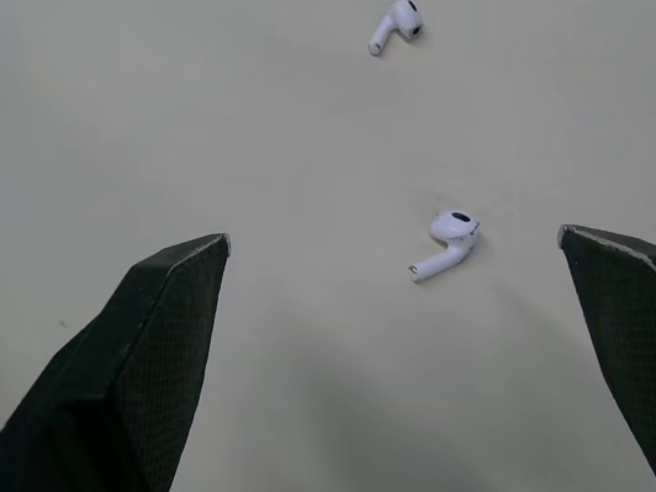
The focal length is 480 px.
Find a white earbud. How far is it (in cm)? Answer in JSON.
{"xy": [401, 17], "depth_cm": 22.0}
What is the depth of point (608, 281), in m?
0.084
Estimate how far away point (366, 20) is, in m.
0.229
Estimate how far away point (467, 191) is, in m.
0.186
